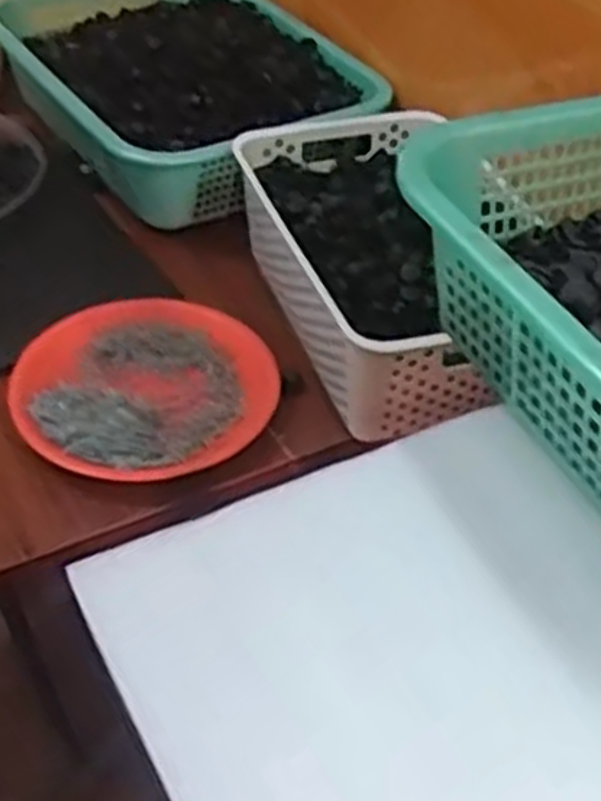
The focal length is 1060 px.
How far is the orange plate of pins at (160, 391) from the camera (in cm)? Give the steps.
Endpoints: (6, 391), (282, 391)
Real size: about 21.0 cm
Apparent size = 282 - 6 = 276 px
Distance from the camera = focal length * real size / apparent size = 1060 * 21.0 / 276 = 80.7 cm
